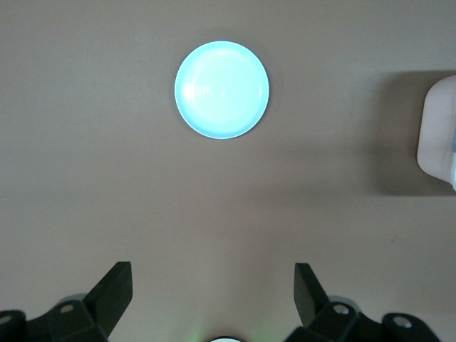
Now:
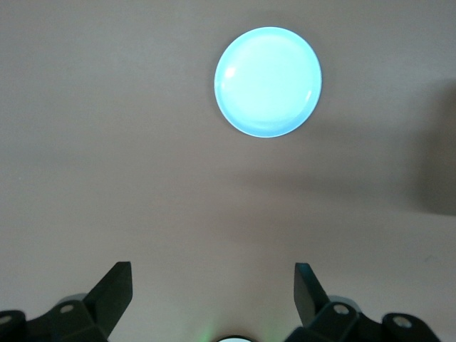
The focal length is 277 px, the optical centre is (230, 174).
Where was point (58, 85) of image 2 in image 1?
[35, 110]
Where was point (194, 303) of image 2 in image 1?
[180, 306]
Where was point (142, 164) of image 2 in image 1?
[117, 175]
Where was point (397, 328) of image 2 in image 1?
on the gripper
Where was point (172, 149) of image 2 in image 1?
[144, 159]
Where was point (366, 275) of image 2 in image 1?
[339, 261]
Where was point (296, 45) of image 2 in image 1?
[243, 54]
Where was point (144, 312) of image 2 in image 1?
[132, 321]
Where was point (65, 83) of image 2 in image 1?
[41, 107]
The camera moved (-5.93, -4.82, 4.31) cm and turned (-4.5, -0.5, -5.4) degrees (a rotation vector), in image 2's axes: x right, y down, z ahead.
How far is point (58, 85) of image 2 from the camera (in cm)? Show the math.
Match in image 1: (35, 110)
Lens distortion: small
Without the rotation = (35, 110) rotated by (4.5, 0.5, 5.4) degrees = (42, 69)
Shift in x = 42 - 58 = -16 px
Pixels from centre = 42 - 230 = -188 px
Depth = (focal length * move right - pixels from centre * move ahead) / shift = (277 * (-5.93) - (-188) * 4.31) / (-16) = (-1642.61 - (-810.28)) / (-16) = -832.33 / (-16) = 52.0 cm
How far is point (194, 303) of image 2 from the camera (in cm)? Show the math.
Match in image 1: (180, 306)
Lens distortion: small
Without the rotation = (180, 306) rotated by (4.5, 0.5, 5.4) degrees = (173, 275)
Shift in y = 275 - 303 = -28 px
Pixels from centre = 275 - 174 = 101 px
Depth = (focal length * move down - pixels from centre * move ahead) / shift = (277 * (-4.82) - 101 * 4.31) / (-28) = (-1335.14 - 435.31) / (-28) = -1770.45 / (-28) = 63.2 cm
